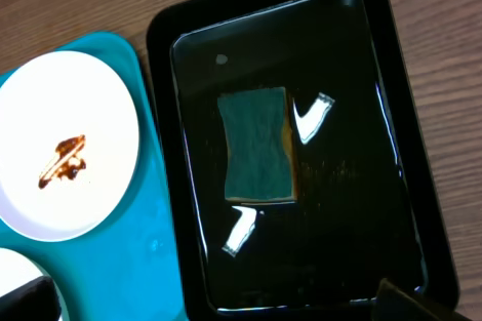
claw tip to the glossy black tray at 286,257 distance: 0.191m
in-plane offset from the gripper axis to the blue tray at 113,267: Left: 0.097m and down: 0.140m
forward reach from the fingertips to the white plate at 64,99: 0.270m
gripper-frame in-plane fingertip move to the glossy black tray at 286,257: Right: 0.058m and down: 0.105m
